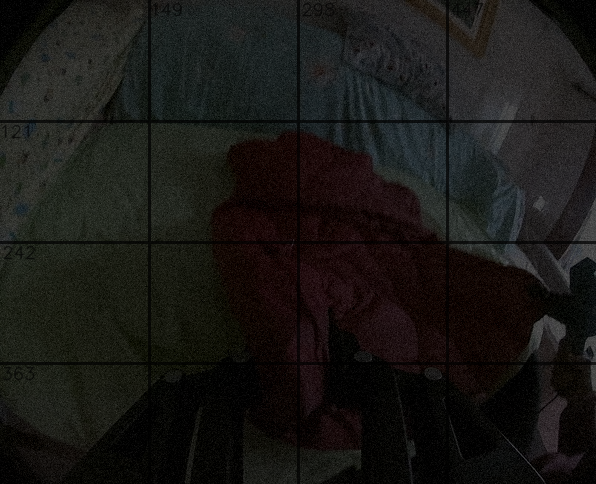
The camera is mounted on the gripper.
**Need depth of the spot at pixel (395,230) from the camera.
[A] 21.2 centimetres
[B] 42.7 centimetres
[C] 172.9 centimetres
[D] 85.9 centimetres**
B

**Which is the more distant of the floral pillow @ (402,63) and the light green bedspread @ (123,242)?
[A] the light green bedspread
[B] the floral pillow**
B

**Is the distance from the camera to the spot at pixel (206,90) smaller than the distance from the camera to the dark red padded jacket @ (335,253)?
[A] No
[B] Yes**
A

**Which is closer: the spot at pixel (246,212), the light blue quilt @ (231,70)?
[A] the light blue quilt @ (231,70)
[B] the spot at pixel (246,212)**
B

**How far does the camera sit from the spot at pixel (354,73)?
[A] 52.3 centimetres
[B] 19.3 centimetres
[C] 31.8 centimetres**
A

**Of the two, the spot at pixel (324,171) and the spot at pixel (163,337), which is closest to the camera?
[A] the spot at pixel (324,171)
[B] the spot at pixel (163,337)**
B

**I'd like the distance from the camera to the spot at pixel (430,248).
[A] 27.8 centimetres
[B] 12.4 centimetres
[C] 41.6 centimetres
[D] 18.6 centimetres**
C

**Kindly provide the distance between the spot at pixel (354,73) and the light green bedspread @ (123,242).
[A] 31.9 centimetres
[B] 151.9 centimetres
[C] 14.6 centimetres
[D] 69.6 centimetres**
D

